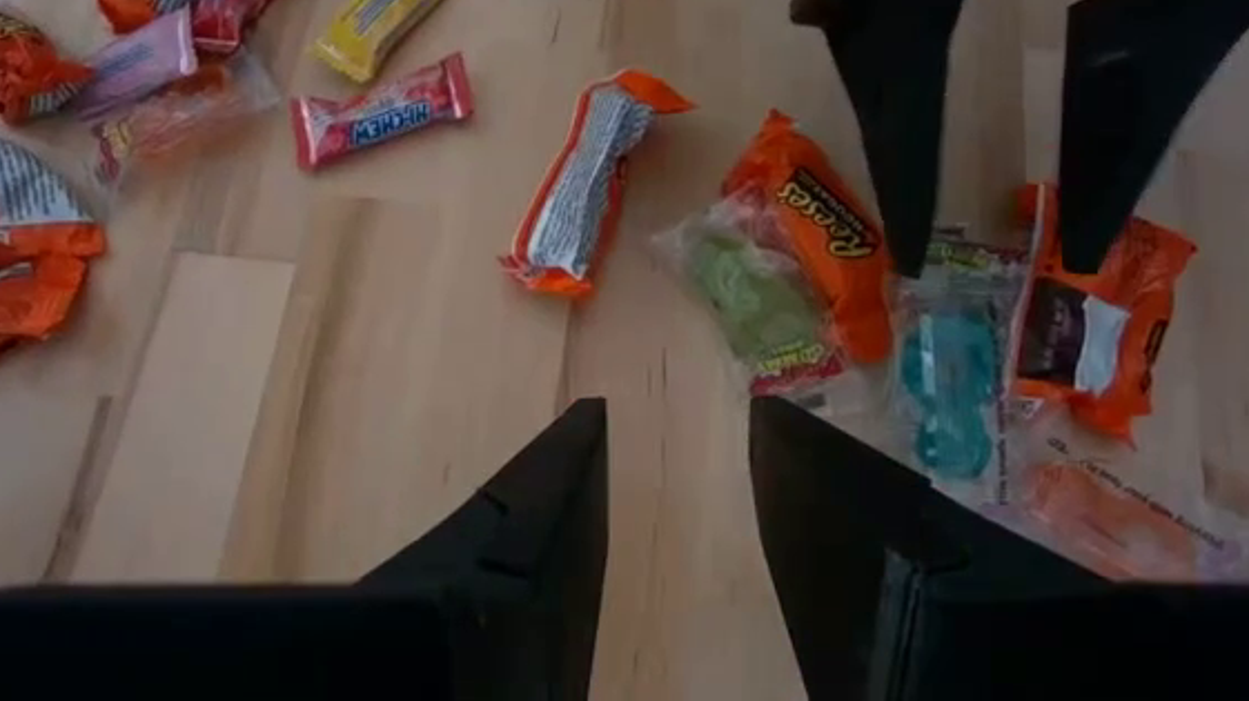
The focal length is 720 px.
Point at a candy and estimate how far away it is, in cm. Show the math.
Location: (417, 101)
Opposite edges: (298, 136), (469, 88)
Apparent span = sqrt((469 - 298)**2 + (136 - 88)**2) = 178 px
Actual span ~ 6.0 cm
Depth = focal length * actual span / apparent span = 720 * 6.0 / 178 = 24.3 cm
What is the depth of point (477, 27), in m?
0.258
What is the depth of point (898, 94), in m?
0.166
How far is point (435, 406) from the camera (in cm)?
22.1
